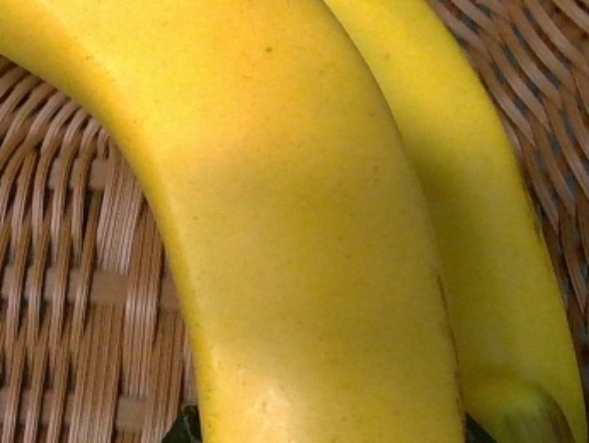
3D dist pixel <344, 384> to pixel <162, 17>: 5 cm
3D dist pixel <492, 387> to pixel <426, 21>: 8 cm
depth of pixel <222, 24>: 8 cm
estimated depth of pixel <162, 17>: 8 cm
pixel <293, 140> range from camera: 8 cm
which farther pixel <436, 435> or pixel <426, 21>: pixel <426, 21>
